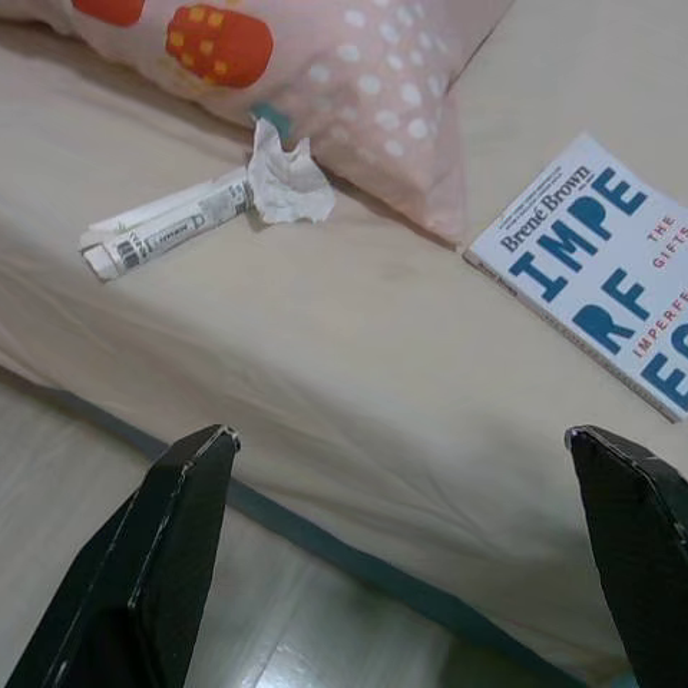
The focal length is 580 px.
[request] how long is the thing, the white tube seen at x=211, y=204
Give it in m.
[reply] About 0.127 m, I think.
